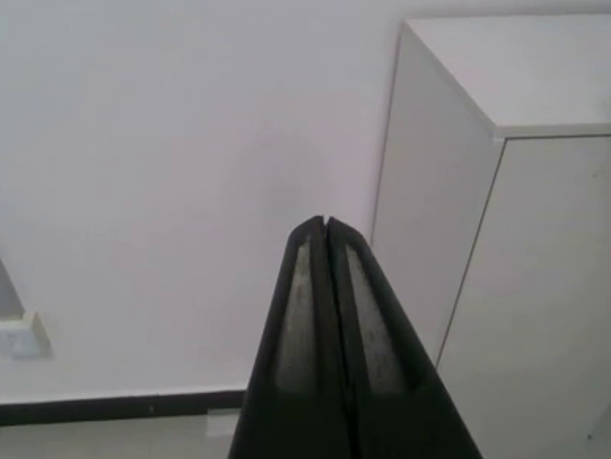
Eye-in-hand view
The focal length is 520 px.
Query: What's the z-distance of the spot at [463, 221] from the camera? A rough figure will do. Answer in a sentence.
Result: Measured from the camera, the spot at [463, 221] is 18 in away.
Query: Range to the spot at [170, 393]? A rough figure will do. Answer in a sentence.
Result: From where the picture was taken, the spot at [170, 393] is about 39 in away.
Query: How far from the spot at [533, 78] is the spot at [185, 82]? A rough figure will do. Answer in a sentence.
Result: From the spot at [185, 82] to the spot at [533, 78] it is 15 in.
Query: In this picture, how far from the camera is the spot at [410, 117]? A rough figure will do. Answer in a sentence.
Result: The camera sees the spot at [410, 117] at a depth of 23 in.
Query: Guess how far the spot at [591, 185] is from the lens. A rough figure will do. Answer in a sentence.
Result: The camera depth at the spot at [591, 185] is 16 in.
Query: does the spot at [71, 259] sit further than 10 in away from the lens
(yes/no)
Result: Yes
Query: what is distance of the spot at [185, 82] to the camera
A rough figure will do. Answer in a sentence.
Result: The range from the camera to the spot at [185, 82] is 25 in.
